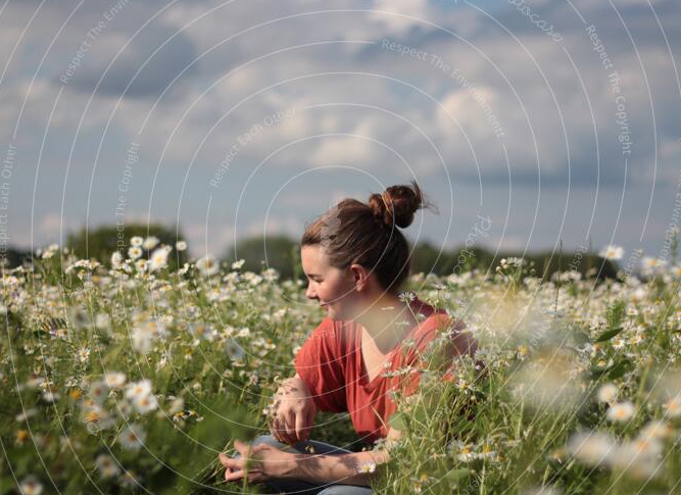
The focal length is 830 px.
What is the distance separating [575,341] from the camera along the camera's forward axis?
9.08 ft

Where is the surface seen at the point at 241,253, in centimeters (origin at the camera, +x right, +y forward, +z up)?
(-48, 407, -3)

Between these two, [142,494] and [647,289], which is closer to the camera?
[142,494]

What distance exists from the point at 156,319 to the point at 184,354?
245mm

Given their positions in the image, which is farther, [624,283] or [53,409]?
[624,283]

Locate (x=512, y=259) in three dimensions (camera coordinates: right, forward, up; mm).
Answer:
(565, 2752, -41)

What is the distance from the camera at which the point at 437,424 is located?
2534 mm

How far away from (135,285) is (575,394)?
1883 mm

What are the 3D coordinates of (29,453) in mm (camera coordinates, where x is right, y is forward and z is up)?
(-872, 2311, -577)

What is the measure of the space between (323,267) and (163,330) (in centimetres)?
76

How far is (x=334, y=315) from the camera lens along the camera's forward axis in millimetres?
2924

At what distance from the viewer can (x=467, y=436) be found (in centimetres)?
255

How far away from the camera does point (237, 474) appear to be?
2.67m

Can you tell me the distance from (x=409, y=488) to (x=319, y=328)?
31.9 inches

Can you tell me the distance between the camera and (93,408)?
2523 mm

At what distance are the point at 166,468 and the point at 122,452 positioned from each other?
0.48ft

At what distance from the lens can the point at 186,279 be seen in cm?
410

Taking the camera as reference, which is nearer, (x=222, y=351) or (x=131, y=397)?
(x=131, y=397)

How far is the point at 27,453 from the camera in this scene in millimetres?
2307

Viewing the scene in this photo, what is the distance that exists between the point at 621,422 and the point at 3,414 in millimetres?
1828

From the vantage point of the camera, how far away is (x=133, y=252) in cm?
375
